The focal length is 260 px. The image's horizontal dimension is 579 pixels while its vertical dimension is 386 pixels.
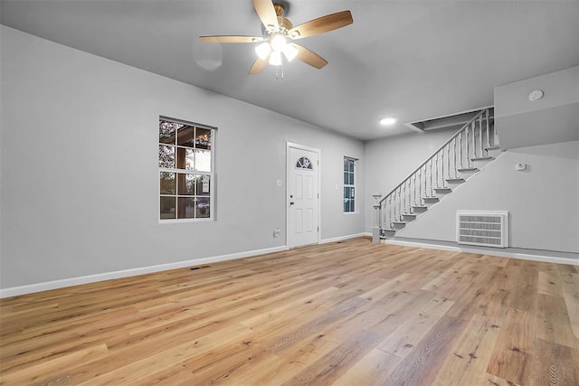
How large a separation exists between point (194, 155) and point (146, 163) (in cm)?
78

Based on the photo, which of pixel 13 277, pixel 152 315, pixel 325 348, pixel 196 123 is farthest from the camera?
pixel 196 123

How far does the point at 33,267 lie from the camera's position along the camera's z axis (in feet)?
9.05

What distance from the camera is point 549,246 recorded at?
428cm

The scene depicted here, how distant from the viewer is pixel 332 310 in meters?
2.33

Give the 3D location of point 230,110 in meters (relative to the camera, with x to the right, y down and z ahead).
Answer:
(-1.01, -1.40, 4.44)

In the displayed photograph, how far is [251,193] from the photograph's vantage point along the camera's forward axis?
471 cm

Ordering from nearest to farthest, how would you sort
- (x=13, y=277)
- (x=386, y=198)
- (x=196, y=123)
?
(x=13, y=277)
(x=196, y=123)
(x=386, y=198)

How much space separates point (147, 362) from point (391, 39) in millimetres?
3528

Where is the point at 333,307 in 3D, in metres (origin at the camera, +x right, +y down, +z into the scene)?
(0.40, 1.05, 2.39)

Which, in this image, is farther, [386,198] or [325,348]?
[386,198]

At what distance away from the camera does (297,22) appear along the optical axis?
2553 mm

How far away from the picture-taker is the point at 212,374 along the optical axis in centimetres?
145

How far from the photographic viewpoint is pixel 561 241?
13.7 ft

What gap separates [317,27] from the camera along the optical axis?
7.11 feet

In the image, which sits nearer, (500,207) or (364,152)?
(500,207)

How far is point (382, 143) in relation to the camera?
7383mm

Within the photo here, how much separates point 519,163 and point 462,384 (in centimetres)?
473

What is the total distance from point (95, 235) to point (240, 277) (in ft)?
5.90

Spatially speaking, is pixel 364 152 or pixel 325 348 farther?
pixel 364 152

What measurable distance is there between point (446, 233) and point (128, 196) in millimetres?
5688

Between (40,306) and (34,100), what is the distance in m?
2.14

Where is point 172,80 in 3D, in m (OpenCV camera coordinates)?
(-1.70, -1.62, 3.78)
